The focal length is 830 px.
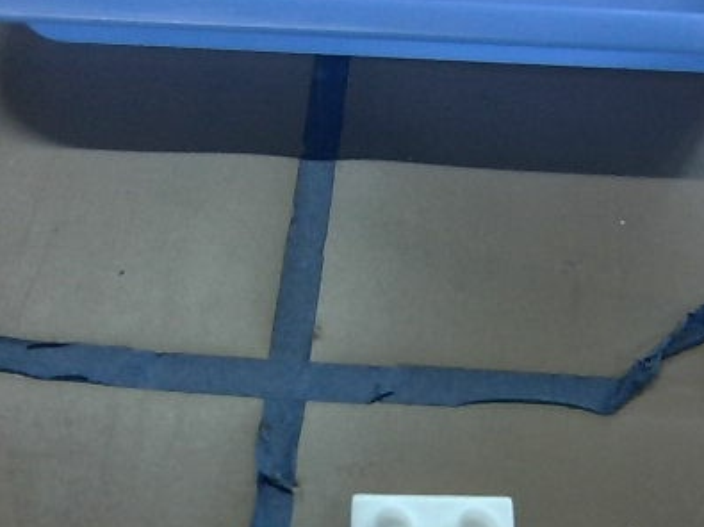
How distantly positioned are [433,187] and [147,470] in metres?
0.10

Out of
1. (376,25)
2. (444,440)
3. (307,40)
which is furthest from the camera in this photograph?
(307,40)

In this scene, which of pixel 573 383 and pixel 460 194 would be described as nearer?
pixel 573 383

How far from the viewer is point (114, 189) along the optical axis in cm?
22.8

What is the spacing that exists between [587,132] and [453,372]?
0.08 metres

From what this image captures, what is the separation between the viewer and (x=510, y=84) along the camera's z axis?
243 millimetres

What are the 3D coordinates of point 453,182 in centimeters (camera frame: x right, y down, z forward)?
(2.8, -2.2, 22.5)

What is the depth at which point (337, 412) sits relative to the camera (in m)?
0.19

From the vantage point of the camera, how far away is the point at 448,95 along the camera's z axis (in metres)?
0.24

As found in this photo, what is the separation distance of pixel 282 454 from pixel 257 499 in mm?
11

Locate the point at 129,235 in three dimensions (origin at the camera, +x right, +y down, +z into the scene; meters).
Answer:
(-0.057, -0.007, 0.219)

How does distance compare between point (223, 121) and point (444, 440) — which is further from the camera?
point (223, 121)

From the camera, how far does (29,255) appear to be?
21.7 centimetres

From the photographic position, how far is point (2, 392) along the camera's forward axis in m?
0.20

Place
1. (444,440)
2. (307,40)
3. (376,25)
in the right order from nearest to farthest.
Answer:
(444,440) < (376,25) < (307,40)

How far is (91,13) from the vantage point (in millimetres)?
216

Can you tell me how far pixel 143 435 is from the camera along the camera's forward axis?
0.19 metres

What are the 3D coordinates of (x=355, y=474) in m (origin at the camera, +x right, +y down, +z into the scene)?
(0.001, 0.047, 0.183)

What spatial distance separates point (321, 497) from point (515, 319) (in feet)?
0.21

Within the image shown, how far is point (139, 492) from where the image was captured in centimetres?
18.3

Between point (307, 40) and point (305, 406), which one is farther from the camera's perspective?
point (307, 40)

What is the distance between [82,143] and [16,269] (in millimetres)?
42
